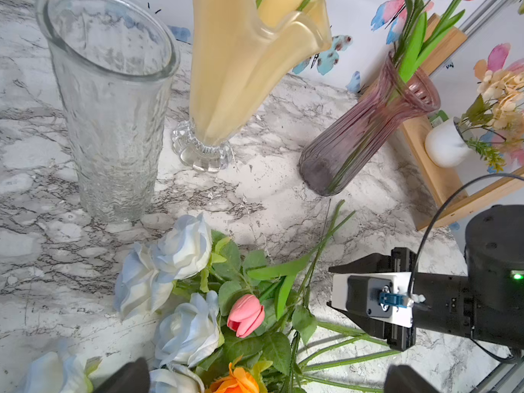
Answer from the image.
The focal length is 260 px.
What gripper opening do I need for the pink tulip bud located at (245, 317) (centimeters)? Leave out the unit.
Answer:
3.7
